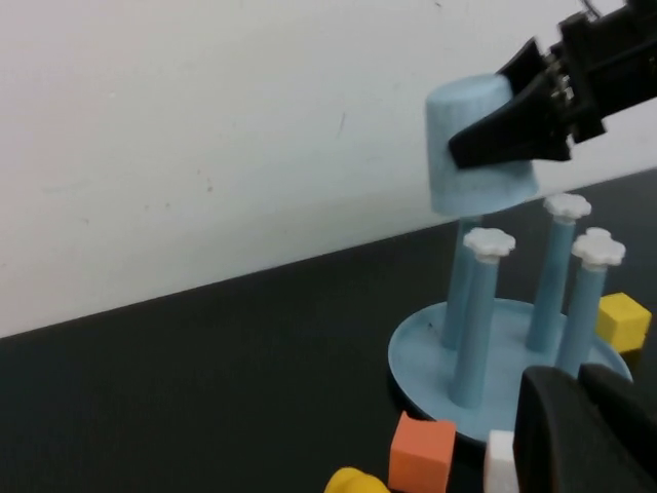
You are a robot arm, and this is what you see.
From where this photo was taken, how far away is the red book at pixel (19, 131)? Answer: This image doesn't seem to have a red book in it.
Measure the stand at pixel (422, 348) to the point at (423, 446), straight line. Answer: 5.8 inches
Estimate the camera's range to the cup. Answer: 17.5 inches
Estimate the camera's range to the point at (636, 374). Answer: 20.4 inches
